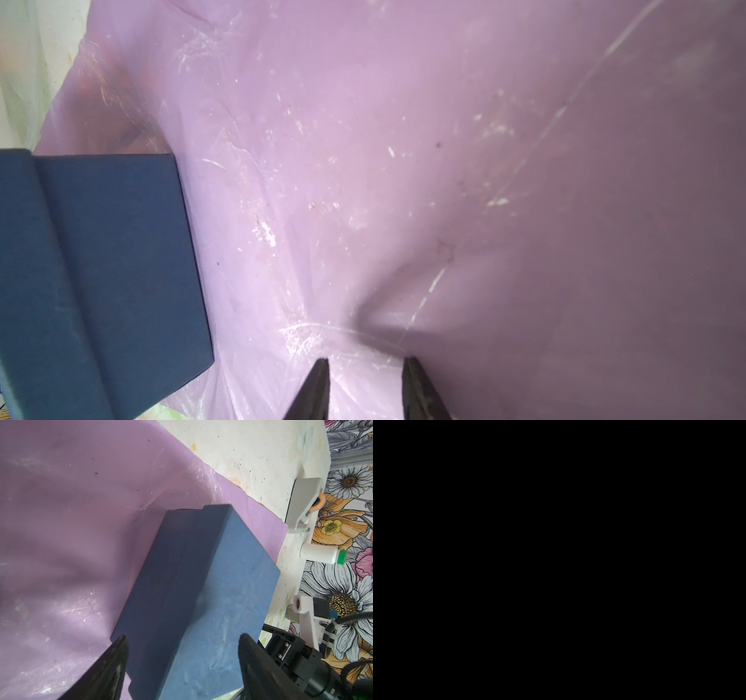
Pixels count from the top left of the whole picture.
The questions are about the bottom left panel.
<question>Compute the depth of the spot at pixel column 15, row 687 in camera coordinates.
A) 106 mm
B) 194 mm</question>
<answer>A</answer>
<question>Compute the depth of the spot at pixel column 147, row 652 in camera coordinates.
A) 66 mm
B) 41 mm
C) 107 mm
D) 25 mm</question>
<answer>C</answer>
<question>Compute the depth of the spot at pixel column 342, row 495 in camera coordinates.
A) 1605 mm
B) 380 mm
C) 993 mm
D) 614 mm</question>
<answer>D</answer>
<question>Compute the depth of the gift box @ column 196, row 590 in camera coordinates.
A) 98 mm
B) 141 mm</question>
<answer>A</answer>
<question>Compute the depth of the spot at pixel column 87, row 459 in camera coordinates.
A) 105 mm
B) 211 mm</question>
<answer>A</answer>
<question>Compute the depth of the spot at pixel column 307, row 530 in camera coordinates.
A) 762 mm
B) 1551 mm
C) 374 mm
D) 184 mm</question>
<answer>C</answer>
